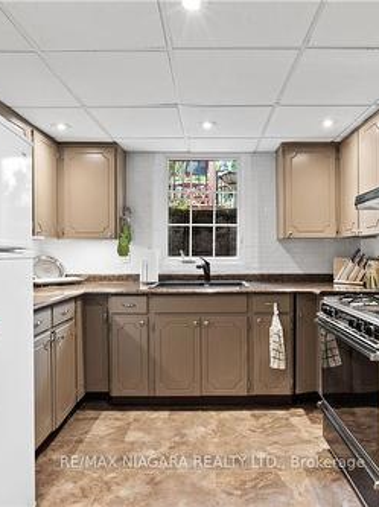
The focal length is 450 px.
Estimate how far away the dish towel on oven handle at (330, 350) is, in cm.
264.6
